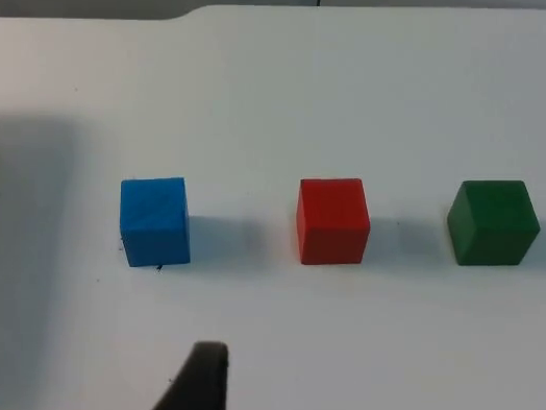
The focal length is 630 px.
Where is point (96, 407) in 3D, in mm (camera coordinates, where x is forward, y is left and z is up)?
(412, 115, -132)

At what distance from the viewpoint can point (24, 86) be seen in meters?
0.595

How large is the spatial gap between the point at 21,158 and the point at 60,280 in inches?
5.24

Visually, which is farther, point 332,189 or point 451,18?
point 451,18

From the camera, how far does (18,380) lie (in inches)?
16.55

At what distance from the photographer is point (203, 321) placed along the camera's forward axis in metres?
0.454

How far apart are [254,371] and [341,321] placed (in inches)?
2.90

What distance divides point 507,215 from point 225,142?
24.1 cm

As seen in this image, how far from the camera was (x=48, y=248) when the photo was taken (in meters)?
0.486

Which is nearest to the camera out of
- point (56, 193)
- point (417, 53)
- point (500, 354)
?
point (500, 354)

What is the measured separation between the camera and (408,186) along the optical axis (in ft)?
1.776

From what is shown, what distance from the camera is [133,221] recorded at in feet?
1.461

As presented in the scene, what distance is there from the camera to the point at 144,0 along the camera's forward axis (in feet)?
2.366

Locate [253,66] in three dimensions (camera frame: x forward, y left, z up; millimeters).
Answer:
(628, 19, 136)

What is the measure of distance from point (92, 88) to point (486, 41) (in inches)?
15.66

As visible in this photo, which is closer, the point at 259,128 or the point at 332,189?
the point at 332,189

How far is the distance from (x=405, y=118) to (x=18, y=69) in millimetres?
370

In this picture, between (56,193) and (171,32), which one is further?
(171,32)

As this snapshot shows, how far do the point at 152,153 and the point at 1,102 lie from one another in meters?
0.154

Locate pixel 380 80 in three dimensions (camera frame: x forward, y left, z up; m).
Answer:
(0.622, -0.104, 0.120)

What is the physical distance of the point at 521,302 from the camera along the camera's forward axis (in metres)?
0.477

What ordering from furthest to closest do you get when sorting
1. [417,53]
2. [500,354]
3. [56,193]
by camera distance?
1. [417,53]
2. [56,193]
3. [500,354]

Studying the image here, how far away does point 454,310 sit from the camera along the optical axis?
1.541 feet
